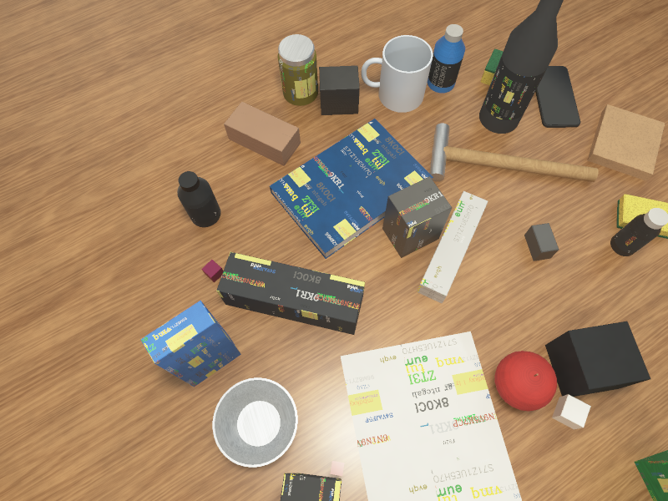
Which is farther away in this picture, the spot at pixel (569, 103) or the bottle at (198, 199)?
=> The spot at pixel (569, 103)
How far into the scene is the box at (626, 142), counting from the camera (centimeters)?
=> 91 centimetres
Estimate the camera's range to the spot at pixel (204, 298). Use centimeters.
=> 83 centimetres
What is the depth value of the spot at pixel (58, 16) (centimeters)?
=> 109 centimetres
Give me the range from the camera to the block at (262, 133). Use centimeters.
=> 90 centimetres
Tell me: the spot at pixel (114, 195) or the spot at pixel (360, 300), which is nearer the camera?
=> The spot at pixel (360, 300)
